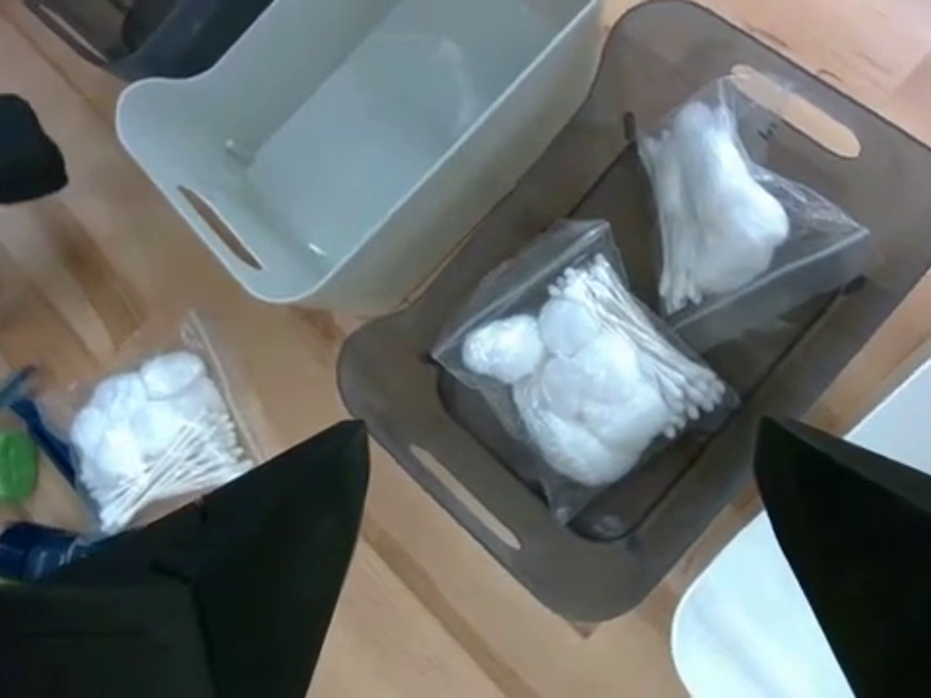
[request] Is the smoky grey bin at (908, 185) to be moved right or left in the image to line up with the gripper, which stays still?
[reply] Left
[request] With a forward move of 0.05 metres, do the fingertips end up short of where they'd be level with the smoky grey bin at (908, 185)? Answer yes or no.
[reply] Yes
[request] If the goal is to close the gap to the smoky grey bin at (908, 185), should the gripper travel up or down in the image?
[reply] Up
